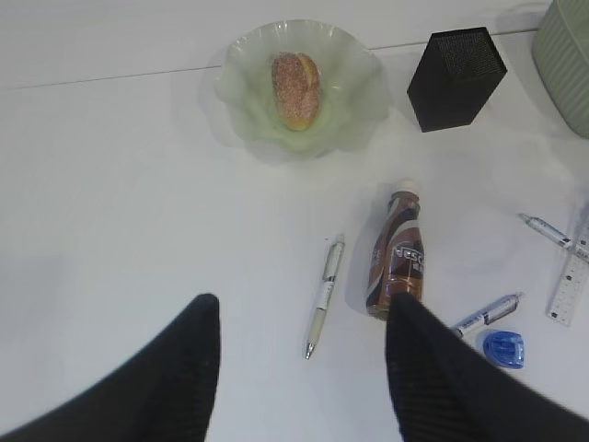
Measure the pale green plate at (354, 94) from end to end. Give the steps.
Physical size ~ 21.7 cm
Endpoints: (224, 65), (387, 110)
Size in pixels = sqrt((387 - 224)**2 + (110 - 65)**2) = 169 px
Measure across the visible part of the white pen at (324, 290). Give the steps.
Physical size ~ 14.8 cm
Endpoints: (306, 358), (340, 234)
Size in pixels = sqrt((340 - 306)**2 + (358 - 234)**2) = 129 px
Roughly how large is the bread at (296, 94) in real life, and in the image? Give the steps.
Physical size ~ 9.7 cm
Endpoints: (294, 54), (298, 130)
Size in pixels = sqrt((298 - 294)**2 + (130 - 54)**2) = 76 px
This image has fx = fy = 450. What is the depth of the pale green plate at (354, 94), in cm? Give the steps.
Distance from the camera = focal length * physical size / size in pixels = 450 * 21.7 / 169 = 57.8 cm
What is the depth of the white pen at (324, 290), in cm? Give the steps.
Distance from the camera = focal length * physical size / size in pixels = 450 * 14.8 / 129 = 51.6 cm
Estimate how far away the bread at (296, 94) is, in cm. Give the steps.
Distance from the camera = focal length * physical size / size in pixels = 450 * 9.7 / 76 = 57.4 cm
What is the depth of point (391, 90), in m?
0.645
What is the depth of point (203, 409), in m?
0.104
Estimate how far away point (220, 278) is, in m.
0.520
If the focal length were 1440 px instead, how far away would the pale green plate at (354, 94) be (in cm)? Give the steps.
Distance from the camera = focal length * physical size / size in pixels = 1440 * 21.7 / 169 = 184.9 cm
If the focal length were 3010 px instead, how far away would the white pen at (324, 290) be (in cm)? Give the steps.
Distance from the camera = focal length * physical size / size in pixels = 3010 * 14.8 / 129 = 345.3 cm
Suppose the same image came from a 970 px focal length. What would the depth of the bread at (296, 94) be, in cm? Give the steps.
Distance from the camera = focal length * physical size / size in pixels = 970 * 9.7 / 76 = 123.8 cm
